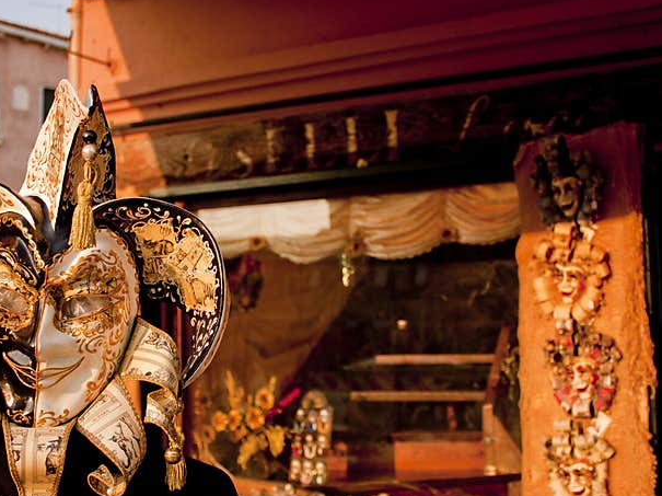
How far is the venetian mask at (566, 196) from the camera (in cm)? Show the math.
Edge pixels: (566, 176), (566, 220)
Real size ≈ 20.0 cm
Apparent size = 220 − 176 = 44 px
Focal length ≈ 760 px
Distance from the camera = focal length × real size ÷ apparent size = 760 × 20.0 ÷ 44 = 345.5 cm
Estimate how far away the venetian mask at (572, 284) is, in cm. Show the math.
Edge pixels: (570, 265), (570, 303)
Real size ≈ 17.2 cm
Apparent size = 303 − 265 = 38 px
Distance from the camera = focal length × real size ÷ apparent size = 760 × 17.2 ÷ 38 = 344.0 cm
